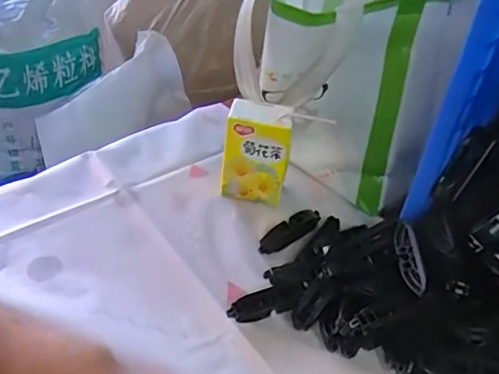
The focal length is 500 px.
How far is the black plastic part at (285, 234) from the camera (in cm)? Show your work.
Opposite edges: (258, 250), (319, 213)
Physical size ≈ 7.4 cm
Size in pixels = √((319 − 258)² + (250 − 213)²) = 71 px
Distance from the camera = focal length × physical size ÷ size in pixels = 500 × 7.4 ÷ 71 = 52.1 cm
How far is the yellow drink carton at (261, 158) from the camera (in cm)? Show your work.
Opposite edges: (264, 104), (248, 200)
Physical size ≈ 10.7 cm
Size in pixels = √((264 − 248)² + (200 − 104)²) = 97 px
Distance from the camera = focal length × physical size ÷ size in pixels = 500 × 10.7 ÷ 97 = 55.2 cm
